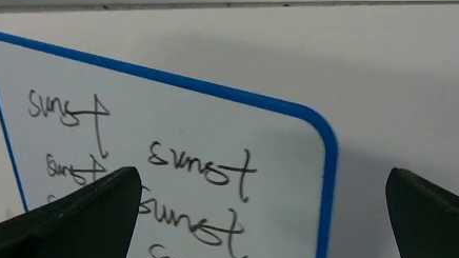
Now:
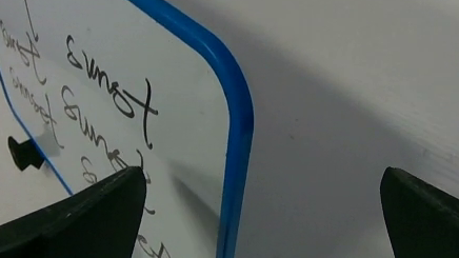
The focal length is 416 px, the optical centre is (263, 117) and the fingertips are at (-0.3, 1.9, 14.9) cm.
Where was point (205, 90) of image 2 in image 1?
[302, 139]
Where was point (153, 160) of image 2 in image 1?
[248, 211]
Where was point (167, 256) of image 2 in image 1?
out of view
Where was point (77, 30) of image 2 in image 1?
[166, 134]
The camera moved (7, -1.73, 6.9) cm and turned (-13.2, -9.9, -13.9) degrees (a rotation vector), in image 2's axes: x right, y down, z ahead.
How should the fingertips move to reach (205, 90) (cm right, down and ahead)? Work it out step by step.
Same point in image 1: (302, 139)
Lens distortion: small
Corrected for the turn = (302, 139) rotated by (13.2, 9.9, 13.9) degrees = (382, 60)
Disparity in x = 382 - 205 = 177 px
Pixels from centre = 382 - 263 = 119 px
Depth = (focal length · move right - pixels from centre · move ahead) / disparity = (416 · 7 - 119 · 6.9) / 177 = (2912 - 821.1) / 177 = 2090.9 / 177 = 11.8 cm
Right of the camera = (x - centre x) · depth / focal length = (205 - 263) · 11.8 / 416 = -1.6 cm
Down from the camera = (y - centre y) · depth / focal length = (90 - 117) · 11.8 / 416 = -0.8 cm
Offset = (right, down, depth) - fingertips = (-1.6, -0.8, 11.8) - (-0.3, 1.9, 14.9) = (-1.3, -2.7, -3.1) cm
Between the fingers? no
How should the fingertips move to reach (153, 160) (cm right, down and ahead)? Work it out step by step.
Same point in image 1: (248, 211)
Lens distortion: small
Corrected for the turn = (248, 211) rotated by (13.2, 9.9, 13.9) degrees = (309, 117)
Disparity in x = 309 - 153 = 156 px
Pixels from centre = 309 - 263 = 46 px
Depth = (focal length · move right - pixels from centre · move ahead) / disparity = (416 · 7 - 46 · 6.9) / 156 = (2912 - 317.4) / 156 = 2594.6 / 156 = 16.6 cm
Right of the camera = (x - centre x) · depth / focal length = (153 - 263) · 16.6 / 416 = -4.4 cm
Down from the camera = (y - centre y) · depth / focal length = (160 - 117) · 16.6 / 416 = 1.7 cm
Offset = (right, down, depth) - fingertips = (-4.4, 1.7, 16.6) - (-0.3, 1.9, 14.9) = (-4.1, -0.2, 1.7) cm
Between the fingers? maybe
